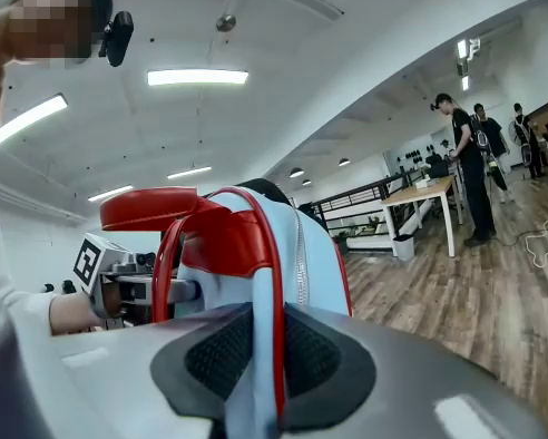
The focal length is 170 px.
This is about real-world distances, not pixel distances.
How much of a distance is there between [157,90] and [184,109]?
752 mm

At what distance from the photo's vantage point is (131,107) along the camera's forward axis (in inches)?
81.77

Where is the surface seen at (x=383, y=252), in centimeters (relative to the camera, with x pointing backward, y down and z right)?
(-223.0, 48.0, 162.0)

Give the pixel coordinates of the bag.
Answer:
(311,259)

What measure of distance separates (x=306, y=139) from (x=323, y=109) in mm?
643

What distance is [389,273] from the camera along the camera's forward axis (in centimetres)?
165.2

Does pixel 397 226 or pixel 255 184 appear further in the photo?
pixel 397 226

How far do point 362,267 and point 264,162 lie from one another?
337.7 centimetres

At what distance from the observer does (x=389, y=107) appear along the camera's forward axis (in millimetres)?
4111

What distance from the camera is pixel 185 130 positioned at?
11.324ft

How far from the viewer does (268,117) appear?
11.513ft

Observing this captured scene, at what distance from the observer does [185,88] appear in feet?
7.516

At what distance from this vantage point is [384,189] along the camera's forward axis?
7.169ft

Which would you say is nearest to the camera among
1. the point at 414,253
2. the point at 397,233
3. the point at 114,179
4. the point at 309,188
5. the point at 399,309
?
the point at 399,309

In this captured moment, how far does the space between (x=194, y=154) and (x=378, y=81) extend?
483.2cm

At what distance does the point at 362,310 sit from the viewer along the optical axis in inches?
50.63

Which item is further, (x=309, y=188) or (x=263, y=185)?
(x=309, y=188)

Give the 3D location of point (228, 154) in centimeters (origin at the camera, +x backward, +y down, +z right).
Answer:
(-537.8, -221.9, -151.8)
